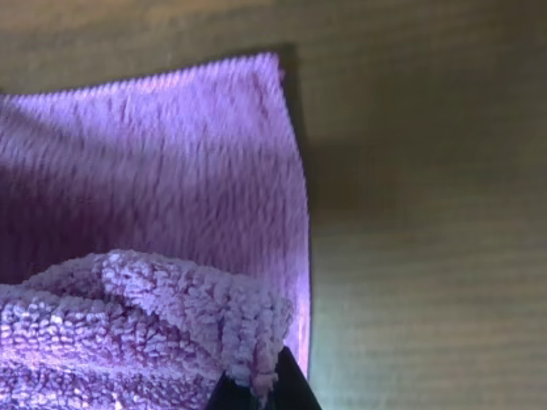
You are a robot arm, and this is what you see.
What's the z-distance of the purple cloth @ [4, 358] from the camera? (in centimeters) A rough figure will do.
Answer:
Roughly 12 centimeters.
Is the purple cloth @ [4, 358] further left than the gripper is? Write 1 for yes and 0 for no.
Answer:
1
